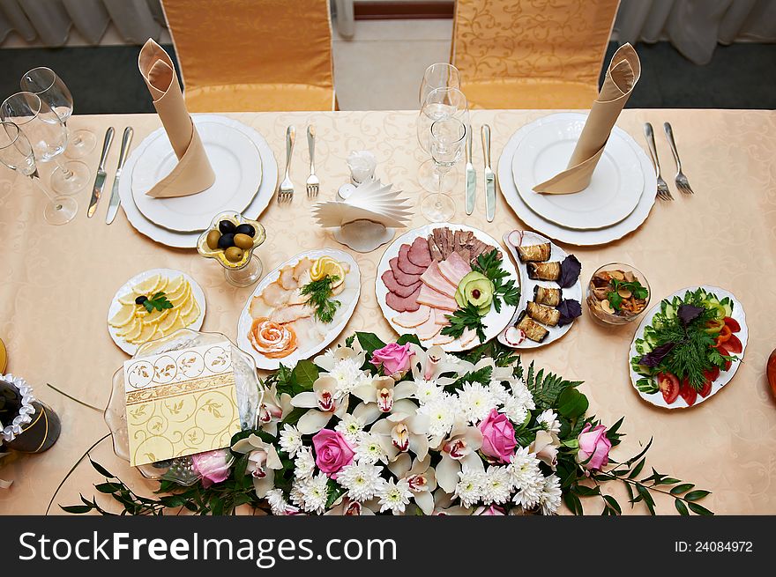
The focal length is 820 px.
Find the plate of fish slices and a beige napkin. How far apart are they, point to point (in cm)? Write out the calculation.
Plate of fish slices: pixel (299, 307), depth ~ 137.3 cm
Beige napkin: pixel (175, 126), depth ~ 138.4 cm
Difference across the image ~ 37.1 cm
Depth difference = 138.4 - 137.3 = 1.1 cm
Distance = sqrt(difference across the image**2 + depth difference**2) = sqrt(37.1**2 + 1.1**2) = 37.1 cm
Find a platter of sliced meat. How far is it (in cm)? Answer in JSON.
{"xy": [436, 284], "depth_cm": 136.4}
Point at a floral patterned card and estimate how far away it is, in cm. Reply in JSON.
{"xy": [181, 403], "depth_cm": 119.1}
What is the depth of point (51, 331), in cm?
138.1
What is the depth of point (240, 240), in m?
1.33
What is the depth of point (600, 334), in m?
1.36
